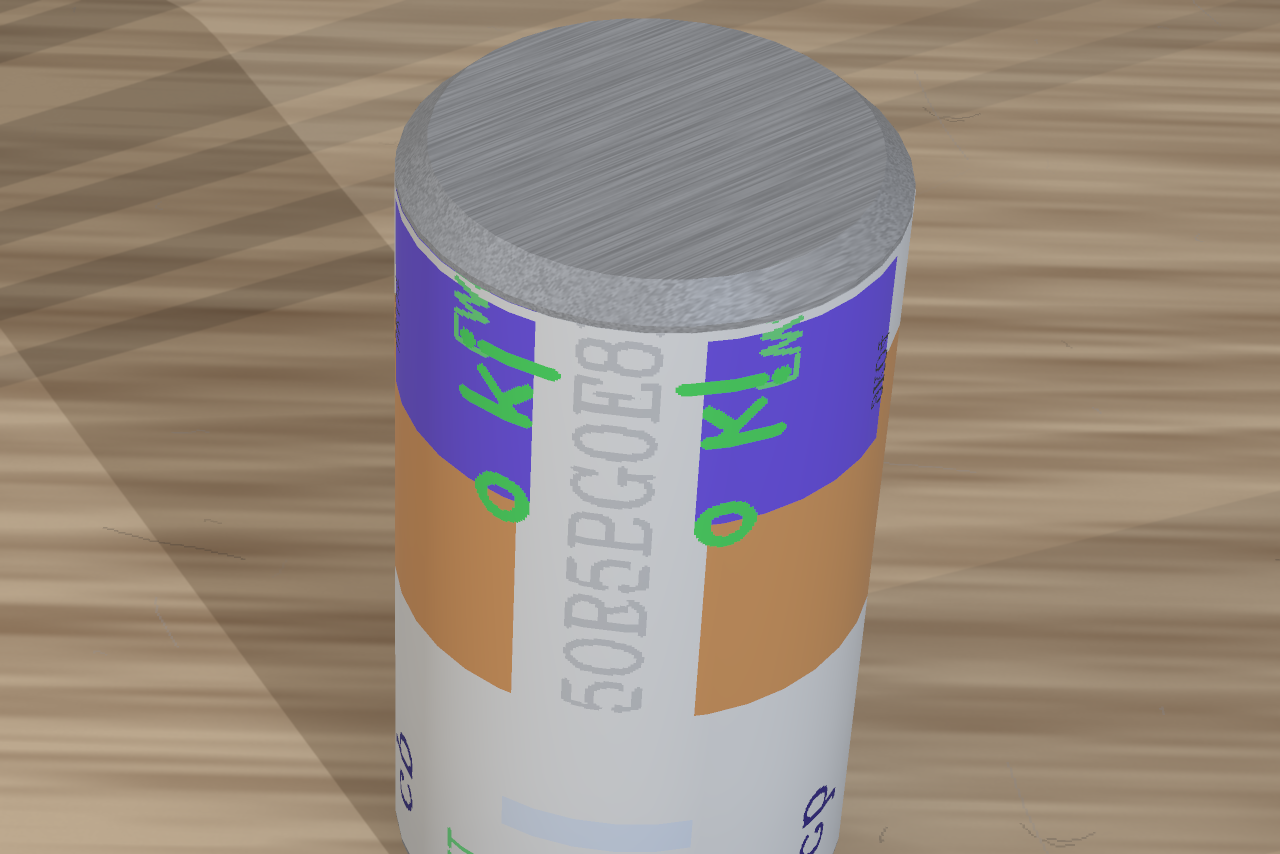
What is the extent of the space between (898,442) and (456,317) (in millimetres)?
174

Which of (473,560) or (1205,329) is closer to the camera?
(473,560)

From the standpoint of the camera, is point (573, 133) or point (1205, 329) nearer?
point (573, 133)

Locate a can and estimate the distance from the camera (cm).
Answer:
(638, 441), 40.7 cm

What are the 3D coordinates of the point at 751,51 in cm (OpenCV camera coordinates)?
(1.5, -4.9, 43.6)

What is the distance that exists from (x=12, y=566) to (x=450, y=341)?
14.8 cm

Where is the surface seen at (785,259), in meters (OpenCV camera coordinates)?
(0.018, -0.020, 0.400)

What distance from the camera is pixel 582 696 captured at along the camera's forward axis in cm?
43.5

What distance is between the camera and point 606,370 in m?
0.40

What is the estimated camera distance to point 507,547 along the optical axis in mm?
424

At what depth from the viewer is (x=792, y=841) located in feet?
1.53

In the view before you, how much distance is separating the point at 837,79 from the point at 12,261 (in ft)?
0.71

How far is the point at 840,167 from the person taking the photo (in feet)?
1.36

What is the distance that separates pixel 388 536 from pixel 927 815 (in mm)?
103

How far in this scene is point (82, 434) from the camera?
0.56 metres

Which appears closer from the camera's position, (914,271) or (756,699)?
(756,699)

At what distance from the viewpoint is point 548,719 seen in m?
0.44

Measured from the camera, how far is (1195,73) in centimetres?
66.2
